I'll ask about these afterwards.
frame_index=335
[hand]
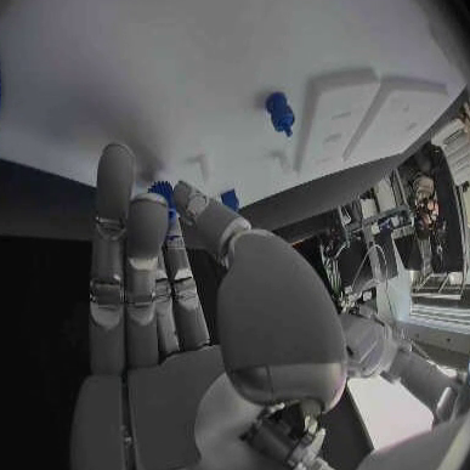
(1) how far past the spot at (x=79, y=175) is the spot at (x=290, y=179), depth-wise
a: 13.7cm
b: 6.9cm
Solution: a
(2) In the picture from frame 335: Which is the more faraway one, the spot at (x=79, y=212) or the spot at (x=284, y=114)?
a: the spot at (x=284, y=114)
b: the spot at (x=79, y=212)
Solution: b
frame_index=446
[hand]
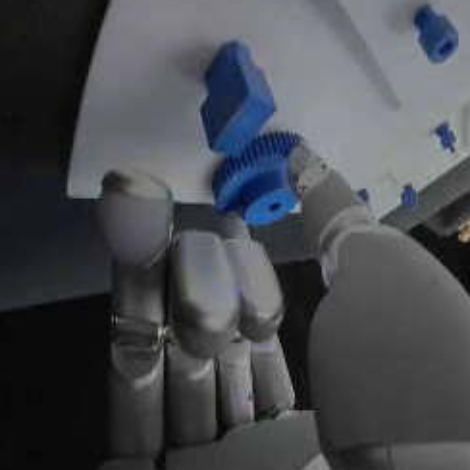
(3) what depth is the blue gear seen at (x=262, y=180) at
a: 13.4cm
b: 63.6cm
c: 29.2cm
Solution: a
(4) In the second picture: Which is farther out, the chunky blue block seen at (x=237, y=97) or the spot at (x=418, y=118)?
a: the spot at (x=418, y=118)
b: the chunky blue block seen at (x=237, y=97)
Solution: a
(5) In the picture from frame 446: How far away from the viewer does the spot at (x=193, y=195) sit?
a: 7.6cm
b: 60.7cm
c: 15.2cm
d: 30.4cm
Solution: c
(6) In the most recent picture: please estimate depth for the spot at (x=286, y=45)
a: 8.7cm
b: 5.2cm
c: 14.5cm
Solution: a
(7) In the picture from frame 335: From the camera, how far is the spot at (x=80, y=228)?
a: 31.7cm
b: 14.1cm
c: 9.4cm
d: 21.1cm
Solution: b
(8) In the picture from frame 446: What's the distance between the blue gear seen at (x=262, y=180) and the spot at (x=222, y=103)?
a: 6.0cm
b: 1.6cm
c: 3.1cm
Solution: a
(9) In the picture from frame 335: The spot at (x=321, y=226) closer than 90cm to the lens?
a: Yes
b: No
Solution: b
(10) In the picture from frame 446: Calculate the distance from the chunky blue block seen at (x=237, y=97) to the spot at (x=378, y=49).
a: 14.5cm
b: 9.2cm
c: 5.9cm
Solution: c
